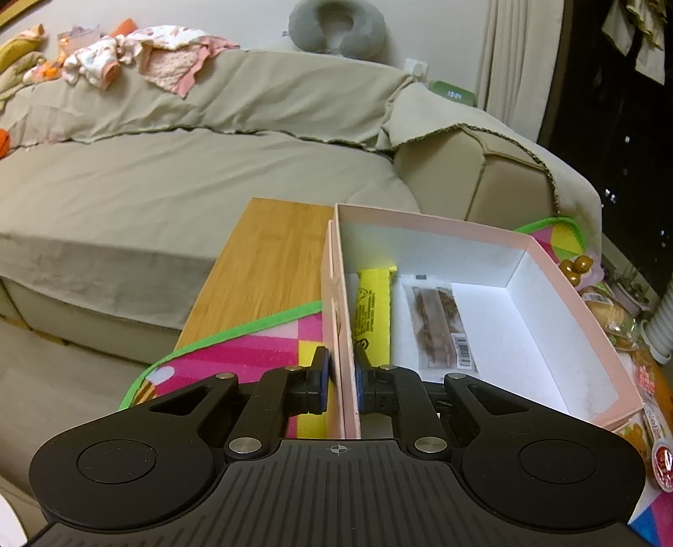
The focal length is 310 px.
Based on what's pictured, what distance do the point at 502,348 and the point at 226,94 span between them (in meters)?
0.955

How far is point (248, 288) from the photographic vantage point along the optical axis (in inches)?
10.02

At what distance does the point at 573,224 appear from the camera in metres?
0.400

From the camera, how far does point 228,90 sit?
78.5 cm

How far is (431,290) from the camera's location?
0.260 metres

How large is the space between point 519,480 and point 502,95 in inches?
35.78

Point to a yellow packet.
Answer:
(371,312)

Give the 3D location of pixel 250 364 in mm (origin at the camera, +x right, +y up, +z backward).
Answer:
(-54, -53, -185)

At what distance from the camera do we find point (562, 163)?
40.8cm

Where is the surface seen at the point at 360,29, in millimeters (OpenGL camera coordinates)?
(74, 801, -780)

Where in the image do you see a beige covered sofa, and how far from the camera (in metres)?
(210, 139), 0.739 metres

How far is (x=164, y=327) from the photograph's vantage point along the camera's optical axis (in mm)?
506

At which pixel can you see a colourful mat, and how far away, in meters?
(236, 357), 0.187 meters

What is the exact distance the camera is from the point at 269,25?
787 mm

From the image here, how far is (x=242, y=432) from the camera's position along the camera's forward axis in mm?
63

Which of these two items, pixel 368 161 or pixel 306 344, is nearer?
pixel 306 344

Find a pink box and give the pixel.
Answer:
(563, 295)

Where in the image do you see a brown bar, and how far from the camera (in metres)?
(441, 327), 0.229 metres

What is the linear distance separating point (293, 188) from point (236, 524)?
1.870 ft

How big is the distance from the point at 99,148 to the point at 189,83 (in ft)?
1.105

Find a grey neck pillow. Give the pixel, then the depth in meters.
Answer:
(337, 27), 0.808 meters

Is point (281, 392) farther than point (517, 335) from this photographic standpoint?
No

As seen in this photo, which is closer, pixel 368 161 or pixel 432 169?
pixel 432 169
